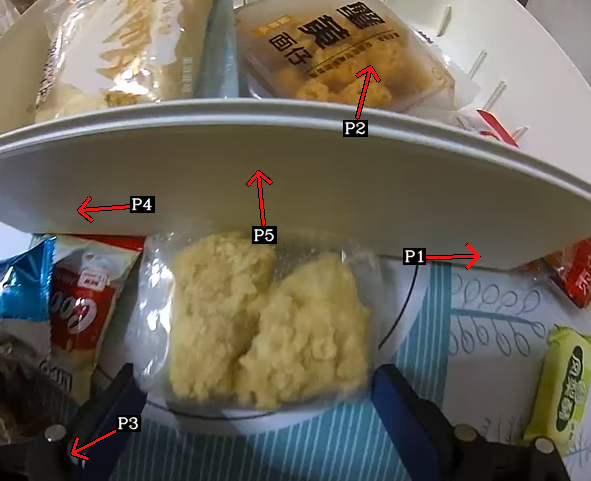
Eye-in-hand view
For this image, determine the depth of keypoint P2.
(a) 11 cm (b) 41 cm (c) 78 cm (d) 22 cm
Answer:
a
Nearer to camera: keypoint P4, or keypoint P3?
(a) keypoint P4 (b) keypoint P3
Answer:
b
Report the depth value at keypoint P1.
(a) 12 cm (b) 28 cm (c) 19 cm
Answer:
a
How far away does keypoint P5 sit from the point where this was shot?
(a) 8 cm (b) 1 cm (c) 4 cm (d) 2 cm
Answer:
a
